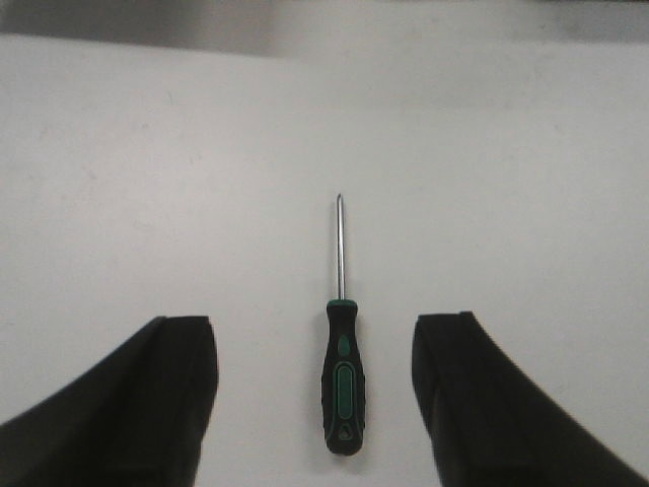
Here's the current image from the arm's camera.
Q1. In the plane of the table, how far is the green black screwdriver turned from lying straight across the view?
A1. 88 degrees

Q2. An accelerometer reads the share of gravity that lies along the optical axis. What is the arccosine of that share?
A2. 21 degrees

